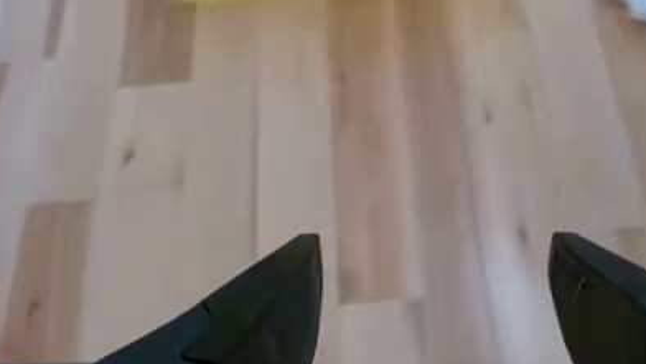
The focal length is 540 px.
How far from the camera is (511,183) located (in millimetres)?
297

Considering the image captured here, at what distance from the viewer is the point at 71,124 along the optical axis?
0.347 metres

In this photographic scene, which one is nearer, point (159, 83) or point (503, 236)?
point (503, 236)

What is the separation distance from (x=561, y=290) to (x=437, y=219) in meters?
0.199

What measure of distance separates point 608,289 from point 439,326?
20.4cm

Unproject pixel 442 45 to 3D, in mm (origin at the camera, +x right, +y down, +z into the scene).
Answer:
(77, -88, 336)

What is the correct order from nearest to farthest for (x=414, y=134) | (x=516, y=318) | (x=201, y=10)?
(x=516, y=318) < (x=414, y=134) < (x=201, y=10)

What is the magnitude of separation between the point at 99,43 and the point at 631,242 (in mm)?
351

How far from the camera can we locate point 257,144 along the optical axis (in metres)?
0.326

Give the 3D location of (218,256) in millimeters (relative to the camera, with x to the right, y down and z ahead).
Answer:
(-56, 40, 303)

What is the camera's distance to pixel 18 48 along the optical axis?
37.5 cm

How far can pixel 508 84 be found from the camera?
32.0 centimetres

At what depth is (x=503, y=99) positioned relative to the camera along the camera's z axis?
31.7 centimetres

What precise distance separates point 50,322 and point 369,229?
17.6cm

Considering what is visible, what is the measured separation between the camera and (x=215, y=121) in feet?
1.100

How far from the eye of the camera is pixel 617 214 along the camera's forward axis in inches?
11.10

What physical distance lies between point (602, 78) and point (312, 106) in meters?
0.181

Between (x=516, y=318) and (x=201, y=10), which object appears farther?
(x=201, y=10)

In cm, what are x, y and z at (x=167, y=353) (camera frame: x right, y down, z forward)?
(-1.8, 2.0, 6.4)

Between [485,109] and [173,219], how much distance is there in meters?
0.193

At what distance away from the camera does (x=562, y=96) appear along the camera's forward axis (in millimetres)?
313

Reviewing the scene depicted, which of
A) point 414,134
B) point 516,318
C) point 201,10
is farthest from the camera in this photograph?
point 201,10

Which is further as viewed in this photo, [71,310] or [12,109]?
[12,109]
